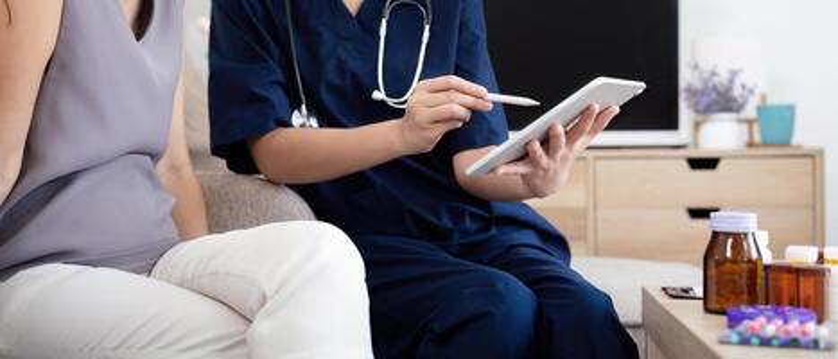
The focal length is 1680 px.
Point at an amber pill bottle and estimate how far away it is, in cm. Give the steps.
Position in the image: (733, 262)
Opposite edges: (724, 313), (734, 212)
Size in pixels = √((734 - 724)² + (313 - 212)²) = 101 px
Actual size ≈ 11.7 cm
Depth = focal length · actual size / size in pixels = 1680 · 11.7 / 101 = 194.6 cm
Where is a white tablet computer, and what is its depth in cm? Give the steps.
Position in the image: (562, 117)
Opposite edges: (467, 173), (643, 83)
Size in pixels = √((643 - 467)² + (173 - 83)²) = 198 px
Actual size ≈ 24.0 cm
Depth = focal length · actual size / size in pixels = 1680 · 24.0 / 198 = 203.6 cm
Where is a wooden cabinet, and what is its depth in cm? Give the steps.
Position in the image: (684, 200)
Opposite edges: (530, 203), (820, 189)
Size in pixels = √((820 - 530)² + (203 - 189)²) = 290 px
Actual size ≈ 64.7 cm
Depth = focal length · actual size / size in pixels = 1680 · 64.7 / 290 = 374.8 cm
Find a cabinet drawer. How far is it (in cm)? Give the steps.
Position in the image: (704, 182)
Opposite edges: (596, 183), (813, 182)
Size in pixels = √((813 - 596)² + (183 - 182)²) = 217 px
Actual size ≈ 48.0 cm
Depth = focal length · actual size / size in pixels = 1680 · 48.0 / 217 = 371.6 cm
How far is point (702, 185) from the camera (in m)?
3.725
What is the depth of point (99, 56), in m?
2.026
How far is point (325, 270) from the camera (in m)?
1.823
